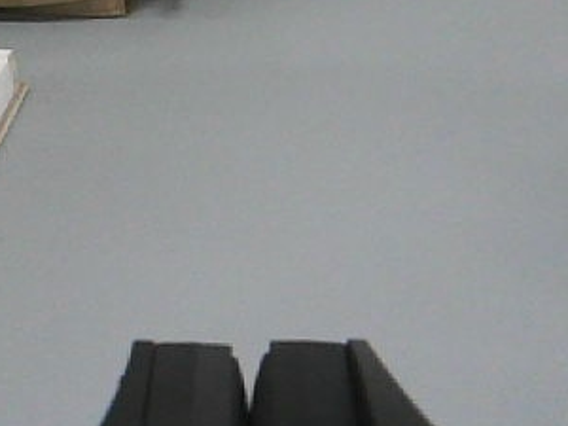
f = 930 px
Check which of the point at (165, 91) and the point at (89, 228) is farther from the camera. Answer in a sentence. Looking at the point at (165, 91) and the point at (89, 228), the one further back is the point at (165, 91).
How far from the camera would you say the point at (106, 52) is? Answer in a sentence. Seen from the camera, the point at (106, 52) lies at a depth of 198cm.
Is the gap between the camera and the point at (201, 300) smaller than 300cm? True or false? true
